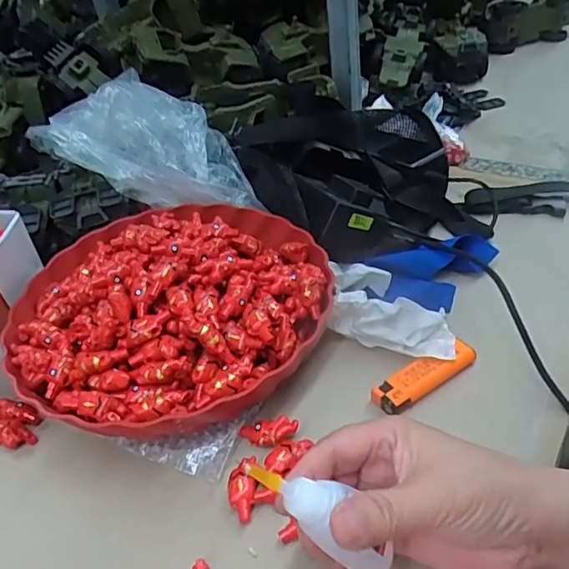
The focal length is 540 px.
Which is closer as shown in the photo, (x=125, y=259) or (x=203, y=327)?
(x=203, y=327)

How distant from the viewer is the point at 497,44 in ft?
3.341

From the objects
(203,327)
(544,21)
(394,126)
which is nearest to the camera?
(203,327)

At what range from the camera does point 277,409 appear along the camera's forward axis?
38.7cm

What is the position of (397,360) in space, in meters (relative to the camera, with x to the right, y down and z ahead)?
(0.083, 0.055, 0.394)

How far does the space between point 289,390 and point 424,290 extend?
15.0 cm

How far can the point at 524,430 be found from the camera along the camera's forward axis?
35.3cm

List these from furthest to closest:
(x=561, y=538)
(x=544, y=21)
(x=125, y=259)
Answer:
(x=544, y=21) → (x=125, y=259) → (x=561, y=538)

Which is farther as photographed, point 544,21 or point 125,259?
point 544,21

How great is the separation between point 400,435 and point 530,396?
0.152 meters

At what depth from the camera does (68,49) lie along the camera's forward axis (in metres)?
0.656

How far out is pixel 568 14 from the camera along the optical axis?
104.4 cm

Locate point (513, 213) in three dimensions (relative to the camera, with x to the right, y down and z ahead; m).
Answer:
(0.230, -0.071, 0.538)

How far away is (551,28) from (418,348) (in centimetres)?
92.5

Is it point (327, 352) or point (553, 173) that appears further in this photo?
point (553, 173)

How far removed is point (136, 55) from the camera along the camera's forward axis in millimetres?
763

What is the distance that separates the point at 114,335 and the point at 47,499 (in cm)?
11.3

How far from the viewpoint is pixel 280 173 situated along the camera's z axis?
1.676 ft

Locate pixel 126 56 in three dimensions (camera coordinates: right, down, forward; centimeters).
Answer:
(-22.7, -32.8, 77.2)

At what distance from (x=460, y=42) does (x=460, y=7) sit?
5.39 inches

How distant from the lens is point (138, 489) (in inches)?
13.58

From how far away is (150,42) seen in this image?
749 mm

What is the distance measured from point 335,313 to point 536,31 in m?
0.889
